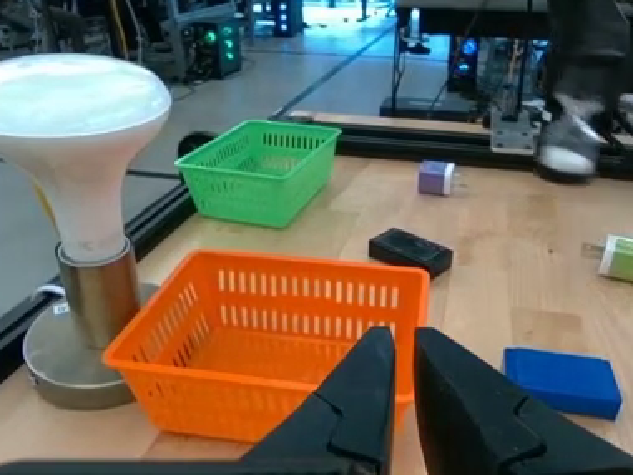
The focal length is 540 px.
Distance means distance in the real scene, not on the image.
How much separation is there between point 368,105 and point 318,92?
0.429 m

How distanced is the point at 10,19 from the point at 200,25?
137.2 cm

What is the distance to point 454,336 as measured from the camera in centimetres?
35.4

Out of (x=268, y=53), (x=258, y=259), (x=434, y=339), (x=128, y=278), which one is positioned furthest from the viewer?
(x=268, y=53)

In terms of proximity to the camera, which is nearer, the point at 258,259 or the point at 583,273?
the point at 258,259

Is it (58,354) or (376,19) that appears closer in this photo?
(58,354)

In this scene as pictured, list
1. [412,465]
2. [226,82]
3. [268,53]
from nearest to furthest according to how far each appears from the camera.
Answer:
[412,465] < [226,82] < [268,53]

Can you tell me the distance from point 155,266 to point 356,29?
178.20 inches

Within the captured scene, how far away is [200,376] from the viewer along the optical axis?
0.251m

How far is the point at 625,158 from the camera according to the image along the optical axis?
0.586 meters

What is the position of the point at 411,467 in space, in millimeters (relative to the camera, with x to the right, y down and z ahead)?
(48, 116, 265)

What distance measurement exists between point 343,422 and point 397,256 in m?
0.361

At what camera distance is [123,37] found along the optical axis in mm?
3872

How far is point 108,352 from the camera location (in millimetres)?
261

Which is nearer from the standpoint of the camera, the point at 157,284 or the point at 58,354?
the point at 58,354

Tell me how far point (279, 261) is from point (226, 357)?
69mm

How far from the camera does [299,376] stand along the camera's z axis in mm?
323

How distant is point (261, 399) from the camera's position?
25.2cm

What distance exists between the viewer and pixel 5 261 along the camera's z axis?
2.021 meters

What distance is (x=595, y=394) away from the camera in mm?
282

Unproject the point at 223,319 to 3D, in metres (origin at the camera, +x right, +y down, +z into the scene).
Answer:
(-0.061, 0.054, 0.358)

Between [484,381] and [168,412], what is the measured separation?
232mm

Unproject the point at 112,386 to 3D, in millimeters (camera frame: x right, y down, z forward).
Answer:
(-112, 82, 302)
